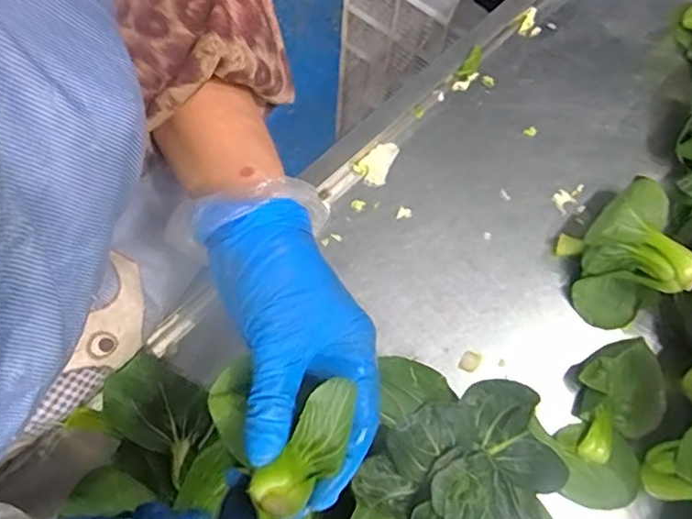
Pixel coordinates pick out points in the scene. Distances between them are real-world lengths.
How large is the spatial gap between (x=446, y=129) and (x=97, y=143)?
344 millimetres

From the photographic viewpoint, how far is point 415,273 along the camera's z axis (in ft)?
1.493

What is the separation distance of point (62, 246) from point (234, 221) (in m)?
0.077

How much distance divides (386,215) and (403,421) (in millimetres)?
178

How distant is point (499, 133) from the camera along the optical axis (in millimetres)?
500

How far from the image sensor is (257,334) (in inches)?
10.21

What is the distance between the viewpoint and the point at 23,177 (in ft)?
0.625

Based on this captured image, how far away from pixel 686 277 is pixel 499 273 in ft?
0.412

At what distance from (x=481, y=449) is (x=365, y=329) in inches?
5.19

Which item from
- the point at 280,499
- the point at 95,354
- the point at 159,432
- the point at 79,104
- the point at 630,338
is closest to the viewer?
the point at 79,104

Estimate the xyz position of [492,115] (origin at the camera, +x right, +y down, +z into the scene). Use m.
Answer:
(0.124, -0.122, 0.508)

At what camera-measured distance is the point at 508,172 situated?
1.598 feet

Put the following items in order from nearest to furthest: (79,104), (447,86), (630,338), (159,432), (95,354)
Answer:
(79,104) < (95,354) < (159,432) < (630,338) < (447,86)

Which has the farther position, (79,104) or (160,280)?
(160,280)

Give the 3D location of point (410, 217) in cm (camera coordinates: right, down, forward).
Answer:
(5.0, -3.3, 46.8)

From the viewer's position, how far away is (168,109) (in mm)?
278

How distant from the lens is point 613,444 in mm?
416

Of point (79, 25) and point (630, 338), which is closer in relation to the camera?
point (79, 25)

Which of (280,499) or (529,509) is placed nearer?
(280,499)

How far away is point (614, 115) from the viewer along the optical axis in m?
0.515

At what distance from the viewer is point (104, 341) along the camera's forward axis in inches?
13.07

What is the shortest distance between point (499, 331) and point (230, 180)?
247 millimetres

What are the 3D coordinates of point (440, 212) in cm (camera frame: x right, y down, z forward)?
(7.4, -3.7, 47.3)
